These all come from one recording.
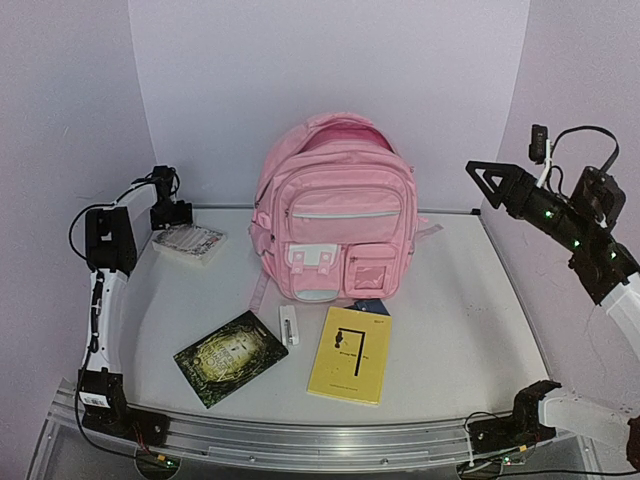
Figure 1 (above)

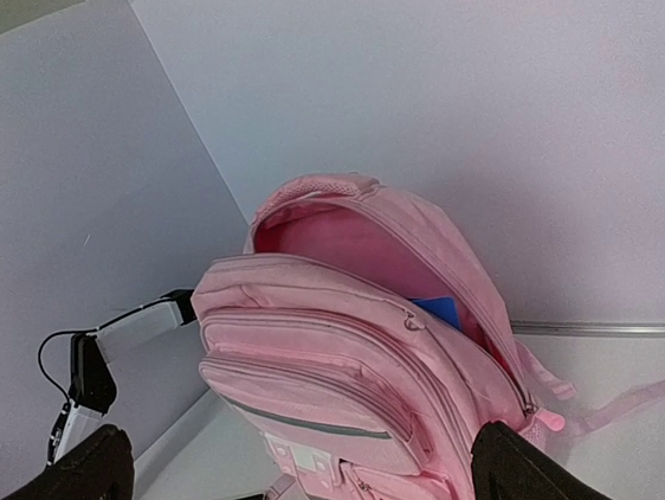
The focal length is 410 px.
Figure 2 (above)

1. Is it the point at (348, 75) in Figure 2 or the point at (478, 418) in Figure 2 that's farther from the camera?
point at (348, 75) in Figure 2
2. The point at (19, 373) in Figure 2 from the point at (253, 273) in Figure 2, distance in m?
0.702
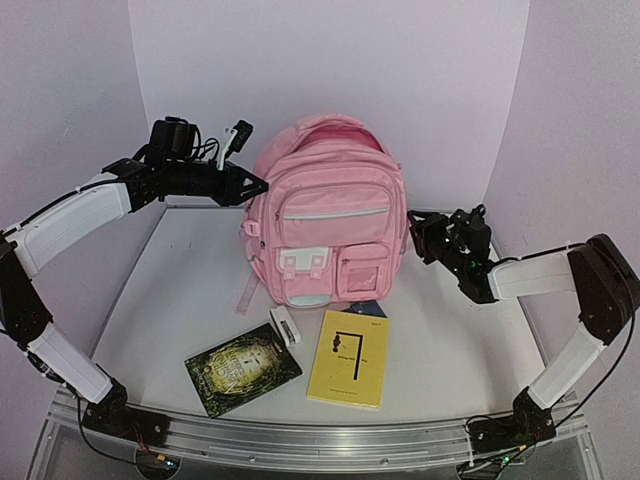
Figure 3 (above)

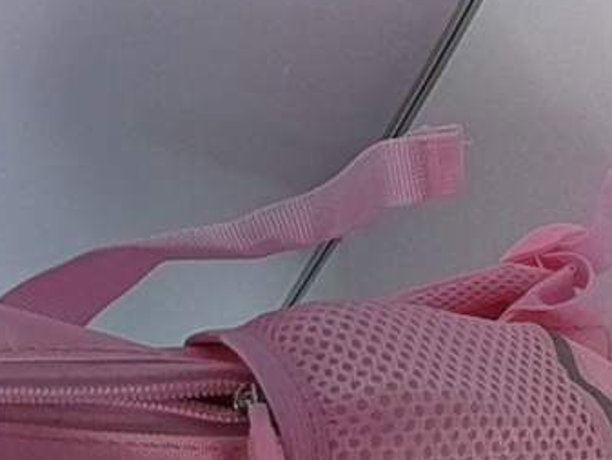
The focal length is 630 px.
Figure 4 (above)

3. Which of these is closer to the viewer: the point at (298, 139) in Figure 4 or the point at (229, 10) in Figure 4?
point at (229, 10) in Figure 4
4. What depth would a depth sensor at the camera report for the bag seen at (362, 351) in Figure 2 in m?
0.267
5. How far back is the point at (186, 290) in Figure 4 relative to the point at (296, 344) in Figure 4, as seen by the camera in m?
0.536
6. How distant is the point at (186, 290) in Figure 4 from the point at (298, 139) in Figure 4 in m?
0.238
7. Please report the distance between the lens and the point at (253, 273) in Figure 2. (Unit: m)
0.299
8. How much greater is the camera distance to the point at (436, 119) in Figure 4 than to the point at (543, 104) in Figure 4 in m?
0.100
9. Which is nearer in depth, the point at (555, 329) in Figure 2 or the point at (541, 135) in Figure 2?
point at (541, 135) in Figure 2
